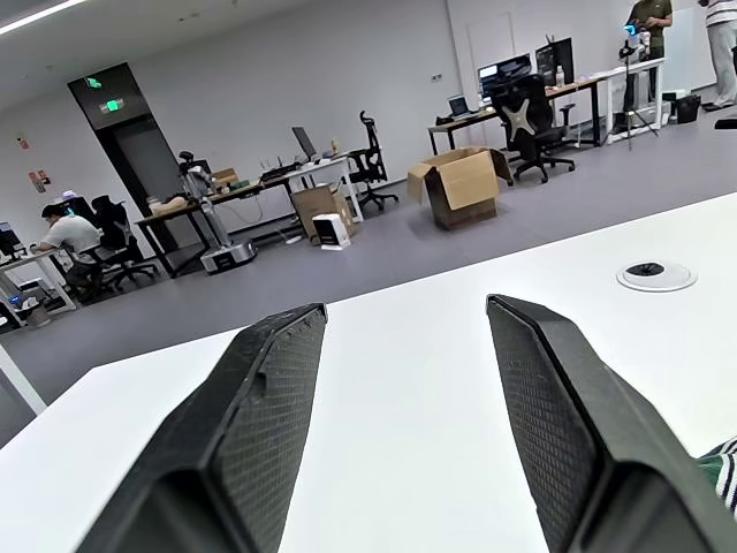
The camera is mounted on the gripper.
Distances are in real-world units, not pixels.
Measured point to point, the point at <149, 448> and the point at <443, 525> are 18.7 cm apart.
Of the point at <685, 290> and the point at <443, 525>, the one with the larger depth is the point at <685, 290>.
Between the point at <562, 269> and the point at <282, 455>, the more distant from the lens is the point at <562, 269>.
The point at <595, 378> has a depth from the camera of 5.9 cm.
The Euclidean distance from the point at <549, 516> to the point at <595, 378> measures 2.8 cm.
